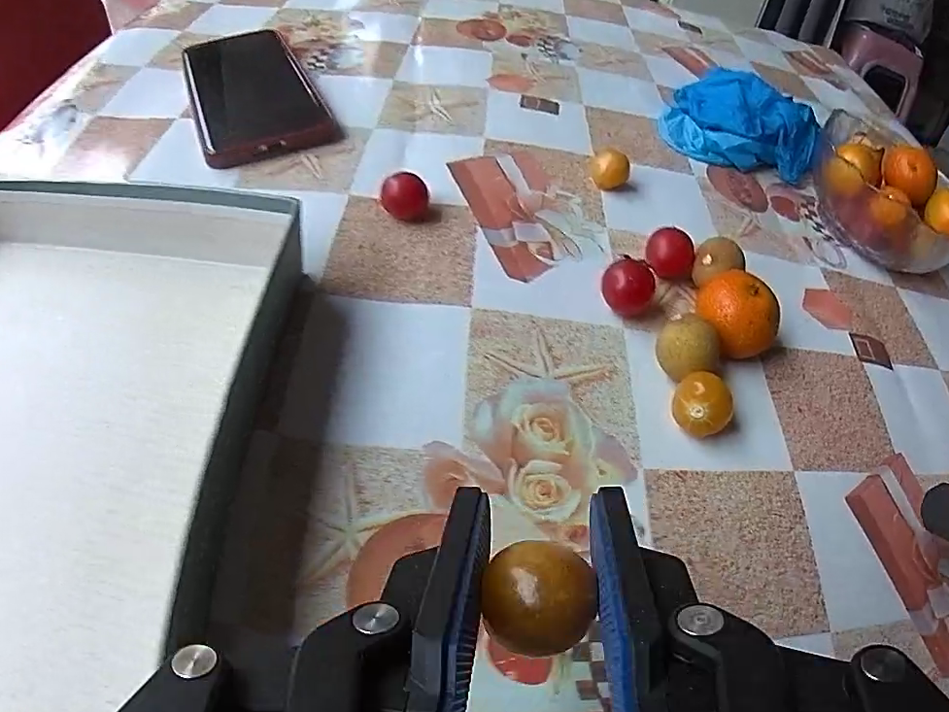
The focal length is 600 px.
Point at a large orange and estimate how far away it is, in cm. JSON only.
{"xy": [739, 315], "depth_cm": 23.5}
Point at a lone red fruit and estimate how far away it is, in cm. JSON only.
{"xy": [406, 195], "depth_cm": 25.9}
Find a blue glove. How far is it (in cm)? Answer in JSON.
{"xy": [739, 130], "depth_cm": 35.5}
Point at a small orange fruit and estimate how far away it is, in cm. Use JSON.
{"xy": [537, 596], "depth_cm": 10.3}
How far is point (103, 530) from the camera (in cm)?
14.5
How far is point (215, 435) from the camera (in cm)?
14.2
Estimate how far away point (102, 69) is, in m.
0.309
